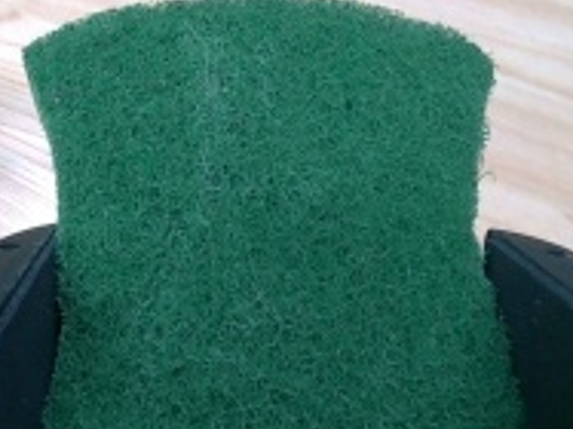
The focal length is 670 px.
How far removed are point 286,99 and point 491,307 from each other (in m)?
0.039

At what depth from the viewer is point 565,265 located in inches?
3.49

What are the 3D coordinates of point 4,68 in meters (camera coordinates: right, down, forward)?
(-0.110, -0.057, 0.253)

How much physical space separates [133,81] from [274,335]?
0.040 meters

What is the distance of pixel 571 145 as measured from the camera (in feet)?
0.793

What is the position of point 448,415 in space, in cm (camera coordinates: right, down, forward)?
(1.9, 2.4, 8.2)

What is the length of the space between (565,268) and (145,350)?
0.054 m

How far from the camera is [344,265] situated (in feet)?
0.280

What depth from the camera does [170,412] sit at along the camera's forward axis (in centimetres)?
7.7

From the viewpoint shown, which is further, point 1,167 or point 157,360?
point 1,167

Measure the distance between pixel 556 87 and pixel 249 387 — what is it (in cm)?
21.6

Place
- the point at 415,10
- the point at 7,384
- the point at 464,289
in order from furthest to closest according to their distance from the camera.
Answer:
1. the point at 415,10
2. the point at 464,289
3. the point at 7,384

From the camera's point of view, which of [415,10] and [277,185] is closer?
[277,185]

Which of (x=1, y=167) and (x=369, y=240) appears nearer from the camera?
(x=369, y=240)

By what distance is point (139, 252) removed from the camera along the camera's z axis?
8.4 cm

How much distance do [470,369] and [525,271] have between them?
1.4cm

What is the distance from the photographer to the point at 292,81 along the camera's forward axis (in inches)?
3.62

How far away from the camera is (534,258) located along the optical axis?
90mm

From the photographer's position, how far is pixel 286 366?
0.264ft

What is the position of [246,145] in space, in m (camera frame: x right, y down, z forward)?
(-0.005, -0.009, 0.088)

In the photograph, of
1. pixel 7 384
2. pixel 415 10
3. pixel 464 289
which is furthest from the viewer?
pixel 415 10

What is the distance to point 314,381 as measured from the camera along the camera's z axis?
80 millimetres
